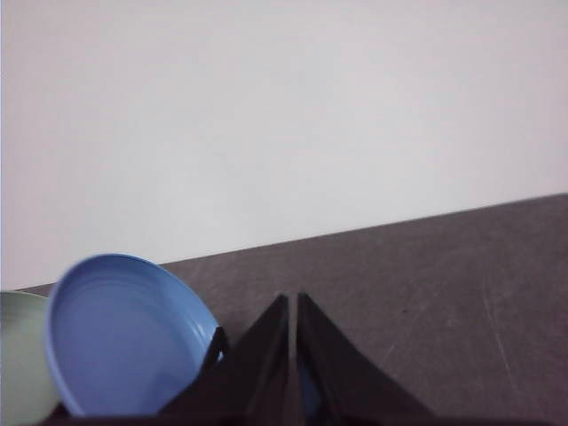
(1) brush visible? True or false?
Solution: false
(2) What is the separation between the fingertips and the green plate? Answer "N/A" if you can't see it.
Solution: approximately 41.0 centimeters
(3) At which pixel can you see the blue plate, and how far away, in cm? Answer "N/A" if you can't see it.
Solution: 129,337, 34.8 centimeters
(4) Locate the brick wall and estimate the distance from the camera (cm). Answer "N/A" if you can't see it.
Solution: N/A
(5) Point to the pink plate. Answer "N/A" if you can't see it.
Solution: N/A
